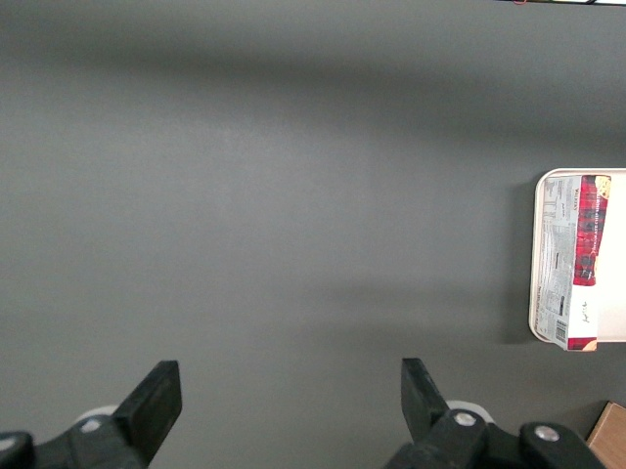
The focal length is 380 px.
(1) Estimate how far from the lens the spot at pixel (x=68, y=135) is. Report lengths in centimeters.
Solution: 55.0 centimeters
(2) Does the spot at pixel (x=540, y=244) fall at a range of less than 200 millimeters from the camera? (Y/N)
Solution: N
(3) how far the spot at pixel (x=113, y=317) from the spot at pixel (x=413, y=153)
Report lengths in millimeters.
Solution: 519 millimeters
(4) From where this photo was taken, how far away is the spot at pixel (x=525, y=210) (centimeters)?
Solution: 57.6 centimeters
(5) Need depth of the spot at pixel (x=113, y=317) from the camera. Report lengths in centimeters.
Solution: 58.2 centimeters
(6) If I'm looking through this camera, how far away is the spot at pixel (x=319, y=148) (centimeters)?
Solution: 56.1 centimeters
